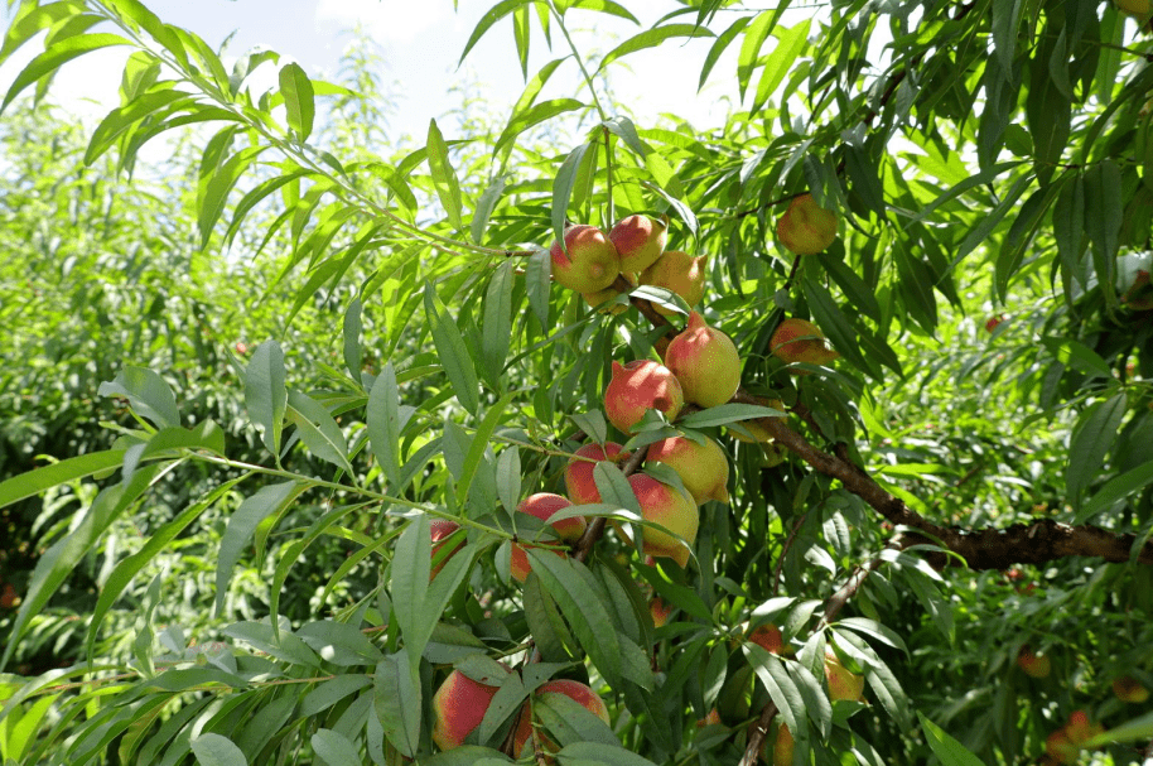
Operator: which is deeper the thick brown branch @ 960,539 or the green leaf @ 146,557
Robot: The thick brown branch
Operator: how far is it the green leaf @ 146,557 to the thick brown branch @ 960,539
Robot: 29.0 inches
